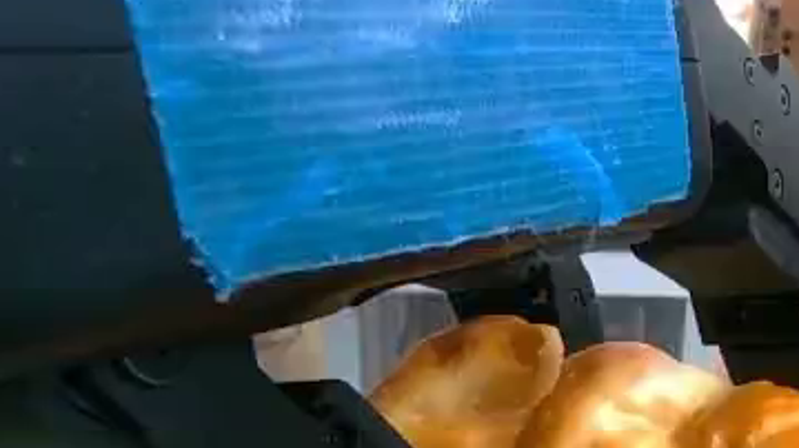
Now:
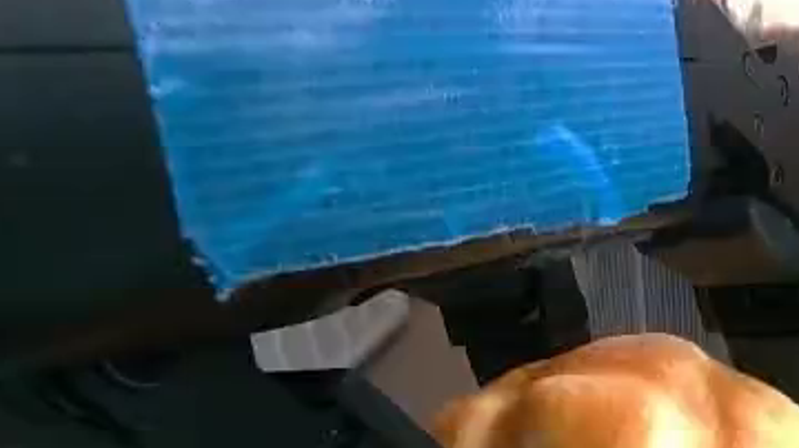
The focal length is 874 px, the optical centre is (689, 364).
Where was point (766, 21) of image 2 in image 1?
hidden
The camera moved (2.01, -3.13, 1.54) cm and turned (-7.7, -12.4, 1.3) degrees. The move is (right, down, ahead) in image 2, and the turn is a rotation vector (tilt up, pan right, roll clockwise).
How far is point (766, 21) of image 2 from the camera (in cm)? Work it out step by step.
In image 1: hidden, so can't triangulate
Depth by eye ≈ 131.7 cm
